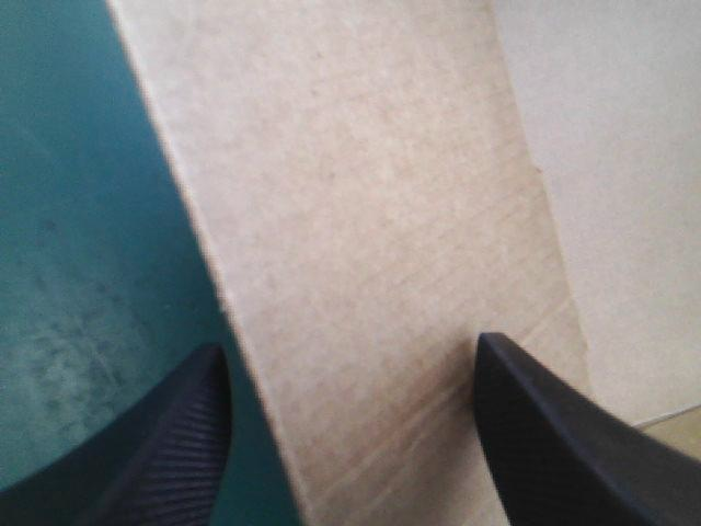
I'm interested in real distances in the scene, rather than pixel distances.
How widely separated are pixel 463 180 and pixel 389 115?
3.0 cm

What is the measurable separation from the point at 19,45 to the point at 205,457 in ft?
0.508

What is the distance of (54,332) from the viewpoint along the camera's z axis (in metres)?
0.199

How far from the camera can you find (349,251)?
107mm

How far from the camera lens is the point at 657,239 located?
209 millimetres

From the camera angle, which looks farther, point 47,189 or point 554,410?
point 47,189

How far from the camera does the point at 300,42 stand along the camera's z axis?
0.106m

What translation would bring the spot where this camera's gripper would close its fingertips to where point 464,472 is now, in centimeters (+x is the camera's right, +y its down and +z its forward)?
(2.5, 2.1, 0.2)

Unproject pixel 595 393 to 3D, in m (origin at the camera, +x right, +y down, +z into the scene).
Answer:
(0.100, 0.063, 0.219)

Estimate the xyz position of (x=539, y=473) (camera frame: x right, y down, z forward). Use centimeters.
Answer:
(3.0, 3.7, 8.6)

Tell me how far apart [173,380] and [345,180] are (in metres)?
0.050

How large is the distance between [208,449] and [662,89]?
7.65 inches

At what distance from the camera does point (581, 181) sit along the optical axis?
20.2 cm

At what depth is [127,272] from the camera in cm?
19.6

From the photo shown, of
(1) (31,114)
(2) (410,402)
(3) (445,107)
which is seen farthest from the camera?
(1) (31,114)

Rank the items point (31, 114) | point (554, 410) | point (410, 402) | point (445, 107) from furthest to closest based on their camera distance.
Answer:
point (31, 114) → point (445, 107) → point (410, 402) → point (554, 410)

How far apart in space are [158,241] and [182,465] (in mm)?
118

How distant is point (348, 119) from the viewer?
0.112 m

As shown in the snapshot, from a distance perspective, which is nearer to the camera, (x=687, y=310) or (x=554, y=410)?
(x=554, y=410)

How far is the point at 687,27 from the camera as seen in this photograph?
0.643ft

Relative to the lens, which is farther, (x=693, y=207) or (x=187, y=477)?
(x=693, y=207)

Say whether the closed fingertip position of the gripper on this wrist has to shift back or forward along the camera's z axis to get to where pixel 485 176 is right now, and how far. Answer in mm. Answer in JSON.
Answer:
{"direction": "forward", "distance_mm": 28}

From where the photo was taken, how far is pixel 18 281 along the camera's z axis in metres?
0.194

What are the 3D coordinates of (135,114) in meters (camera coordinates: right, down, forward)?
(-0.072, -0.042, 0.186)

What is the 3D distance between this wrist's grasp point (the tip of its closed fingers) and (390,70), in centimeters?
7.0

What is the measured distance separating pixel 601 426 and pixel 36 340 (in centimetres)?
19.2

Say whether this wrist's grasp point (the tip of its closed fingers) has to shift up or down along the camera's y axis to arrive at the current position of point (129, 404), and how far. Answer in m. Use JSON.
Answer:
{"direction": "down", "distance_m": 0.033}
